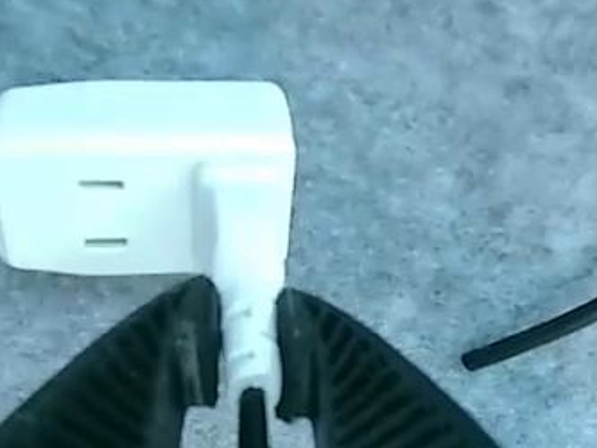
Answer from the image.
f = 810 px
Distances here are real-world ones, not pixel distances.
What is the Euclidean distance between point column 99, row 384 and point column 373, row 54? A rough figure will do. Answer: about 6 cm
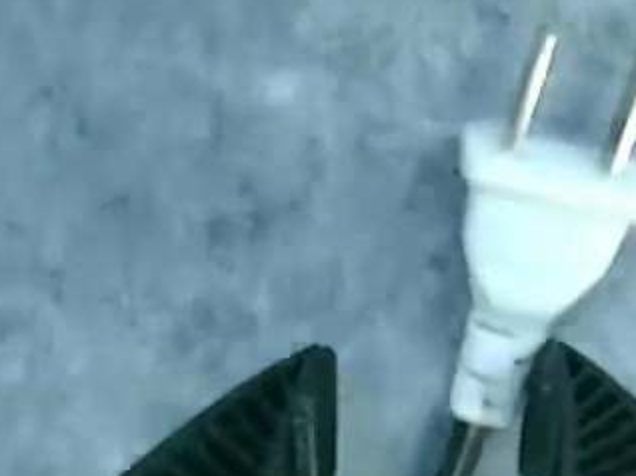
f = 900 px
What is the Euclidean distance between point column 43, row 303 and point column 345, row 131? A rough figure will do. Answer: about 5 cm
